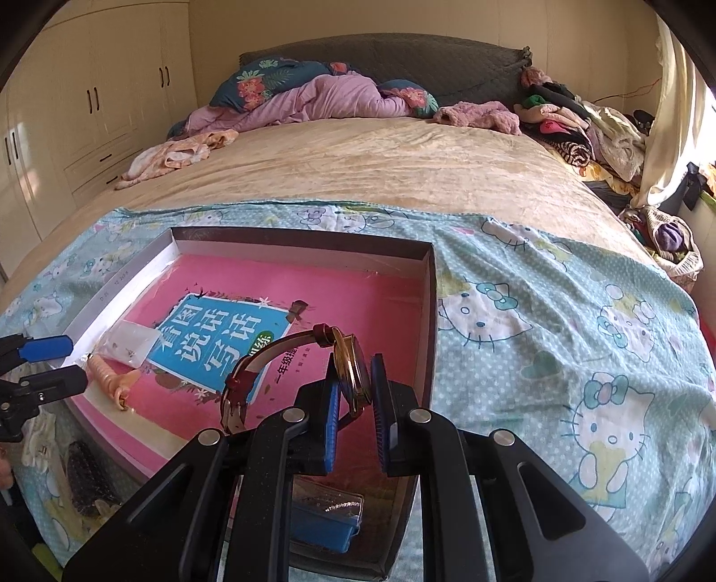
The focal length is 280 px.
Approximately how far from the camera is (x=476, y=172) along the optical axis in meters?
0.505

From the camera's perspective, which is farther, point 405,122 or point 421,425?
point 405,122

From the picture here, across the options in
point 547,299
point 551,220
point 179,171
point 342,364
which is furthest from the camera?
point 179,171

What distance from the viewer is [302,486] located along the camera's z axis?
0.275 feet

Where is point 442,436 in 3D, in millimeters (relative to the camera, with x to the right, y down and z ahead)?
(23, 37, 62)

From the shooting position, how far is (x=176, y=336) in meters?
0.190

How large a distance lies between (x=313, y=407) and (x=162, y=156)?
113.0 cm

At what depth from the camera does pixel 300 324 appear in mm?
203

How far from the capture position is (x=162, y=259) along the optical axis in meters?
0.268

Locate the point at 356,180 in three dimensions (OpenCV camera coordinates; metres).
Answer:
(0.002, -0.195, 0.442)

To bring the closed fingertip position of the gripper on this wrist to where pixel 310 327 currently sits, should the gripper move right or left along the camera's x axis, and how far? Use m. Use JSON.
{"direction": "left", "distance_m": 0.034}

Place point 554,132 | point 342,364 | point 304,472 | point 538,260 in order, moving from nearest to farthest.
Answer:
point 304,472
point 342,364
point 538,260
point 554,132

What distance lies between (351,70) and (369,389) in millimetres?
1928

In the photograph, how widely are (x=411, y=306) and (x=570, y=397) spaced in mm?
141

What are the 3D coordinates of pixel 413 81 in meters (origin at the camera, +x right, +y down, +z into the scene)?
(0.372, -1.373, 1.357)

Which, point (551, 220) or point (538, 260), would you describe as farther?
point (551, 220)

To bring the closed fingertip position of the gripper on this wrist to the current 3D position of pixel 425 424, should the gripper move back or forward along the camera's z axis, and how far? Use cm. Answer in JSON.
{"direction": "back", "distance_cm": 6.2}

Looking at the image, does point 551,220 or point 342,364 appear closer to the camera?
point 342,364

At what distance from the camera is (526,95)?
1130 mm

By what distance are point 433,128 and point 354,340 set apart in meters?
1.086

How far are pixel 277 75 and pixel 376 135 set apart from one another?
30.56 inches

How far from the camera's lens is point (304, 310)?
8.47 inches

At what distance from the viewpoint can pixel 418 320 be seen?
7.99 inches

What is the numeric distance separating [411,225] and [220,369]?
24.4cm

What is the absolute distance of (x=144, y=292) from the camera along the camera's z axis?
241 mm

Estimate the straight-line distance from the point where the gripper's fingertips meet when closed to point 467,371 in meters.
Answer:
0.083

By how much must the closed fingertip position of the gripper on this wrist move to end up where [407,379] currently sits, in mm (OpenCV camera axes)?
(32, 18, 37)
